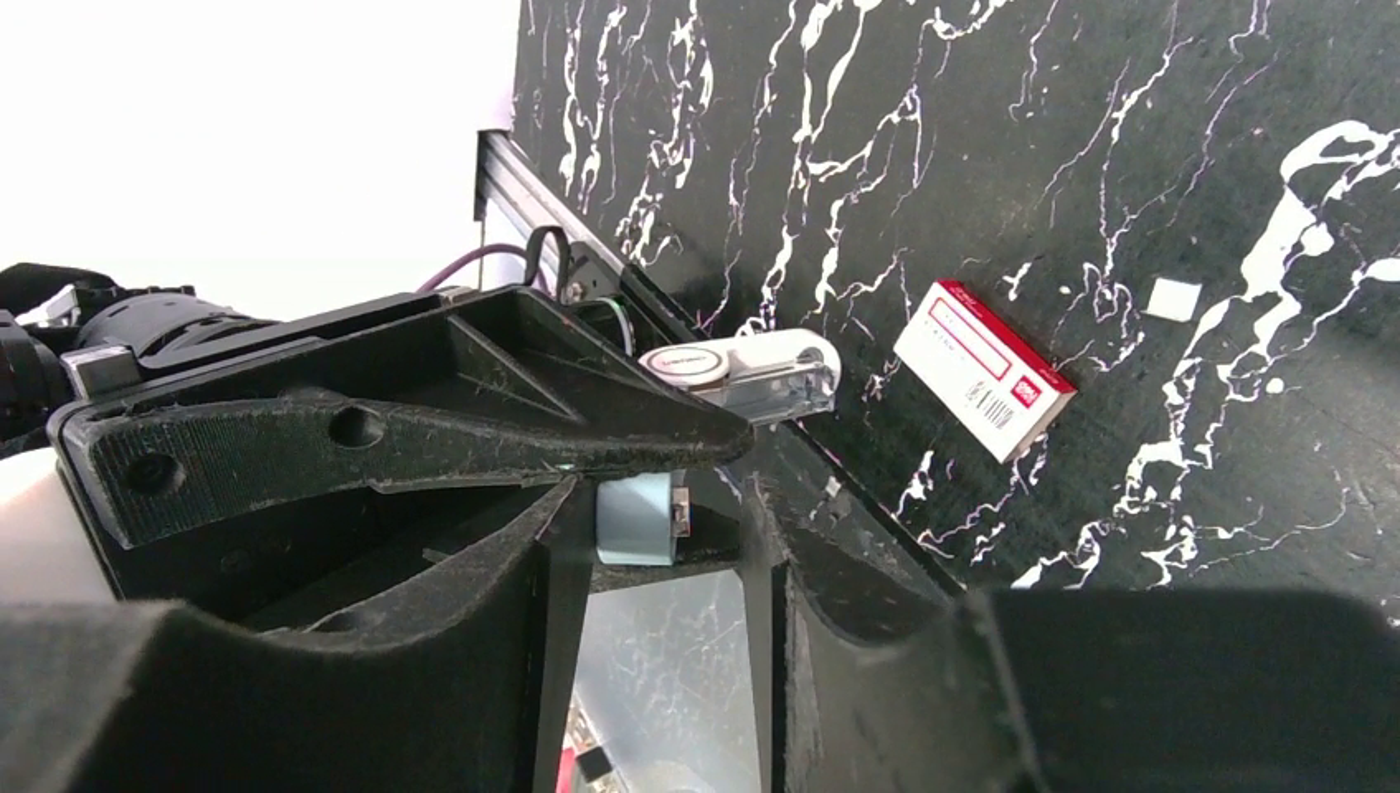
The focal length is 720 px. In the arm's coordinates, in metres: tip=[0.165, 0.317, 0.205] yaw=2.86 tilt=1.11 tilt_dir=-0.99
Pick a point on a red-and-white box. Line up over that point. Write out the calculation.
Red-and-white box: at (979, 367)
Going straight down, the gripper lands at: (663, 488)
Error right in the picture ~ -0.046 m (as if seen from straight overhead; perspective puts the point's pixel right of the landing spot)
Error up in the picture ~ -0.002 m
Picture right, in the arm's axes = (cos(yaw), sin(yaw)) = (cos(2.86), sin(2.86)) = (-0.961, 0.278)
Picture up, in the arm's axes = (-sin(yaw), cos(yaw)) = (-0.278, -0.961)
Move = error right * picture right + error up * picture up = -0.046 * (-0.961, 0.278) + (-0.002) * (-0.278, -0.961) = (0.045, -0.011) m
Goal = tip + move = (0.165, 0.317) + (0.045, -0.011) = (0.210, 0.306) m
Distance to move = sqrt(0.045**2 + (-0.011)**2) = 0.046 m
Already lined up (within 0.02 m)? 0.046 >= 0.02, so no
